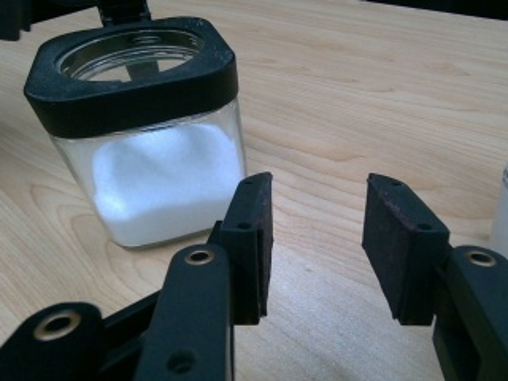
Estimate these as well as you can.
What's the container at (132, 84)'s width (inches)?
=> It's about 2.7 in across.
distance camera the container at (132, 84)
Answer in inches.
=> 4.5 in, roughly.
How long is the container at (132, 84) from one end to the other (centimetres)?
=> Estimated 10.2 cm.
